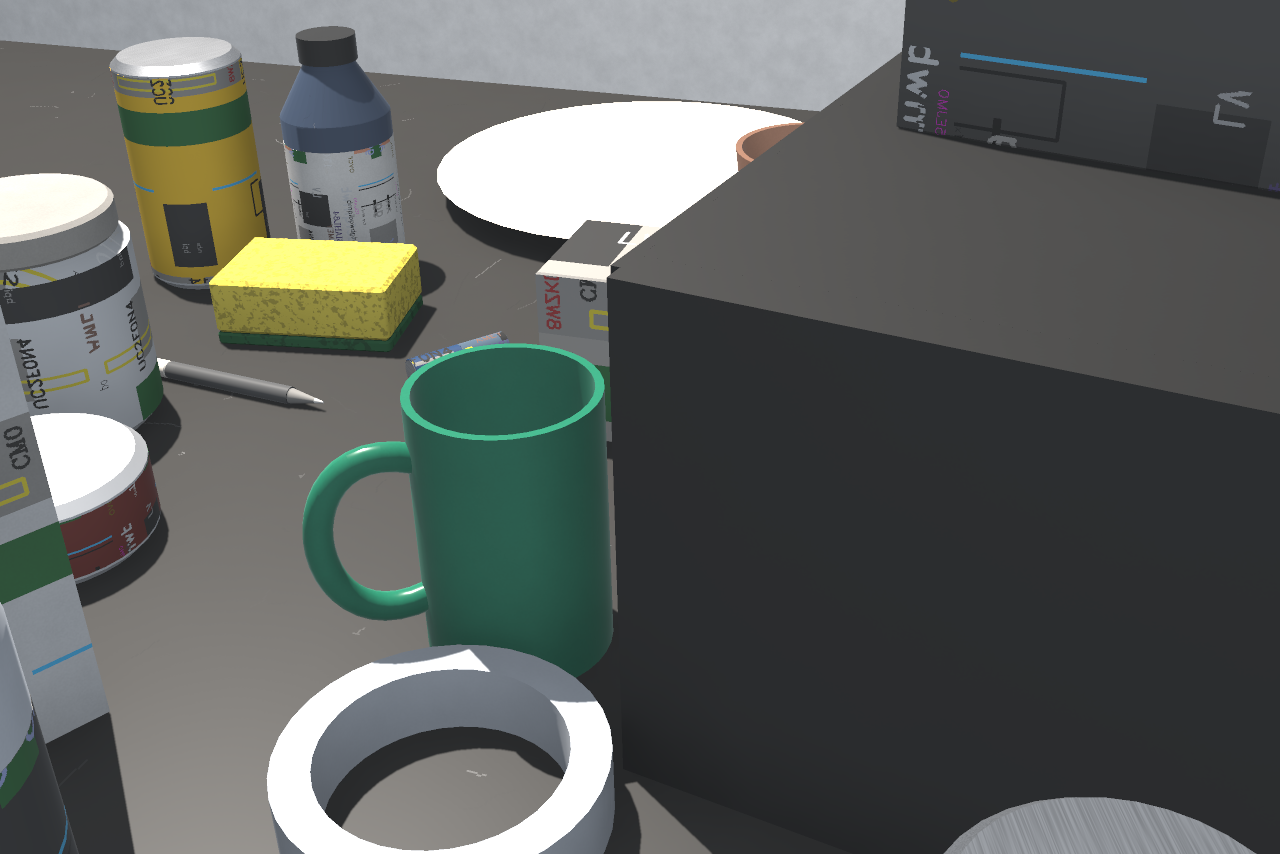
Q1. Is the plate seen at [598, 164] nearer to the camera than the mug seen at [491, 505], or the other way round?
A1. The mug.

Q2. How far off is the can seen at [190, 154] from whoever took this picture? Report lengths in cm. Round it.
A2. Roughly 72 cm.

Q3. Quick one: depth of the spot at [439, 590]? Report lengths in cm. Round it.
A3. Roughly 46 cm.

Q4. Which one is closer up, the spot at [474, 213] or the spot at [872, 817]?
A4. The spot at [872, 817].

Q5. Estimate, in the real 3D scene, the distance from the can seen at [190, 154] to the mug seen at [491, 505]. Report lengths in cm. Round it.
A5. Roughly 38 cm.

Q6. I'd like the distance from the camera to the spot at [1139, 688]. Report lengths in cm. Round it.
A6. Roughly 34 cm.

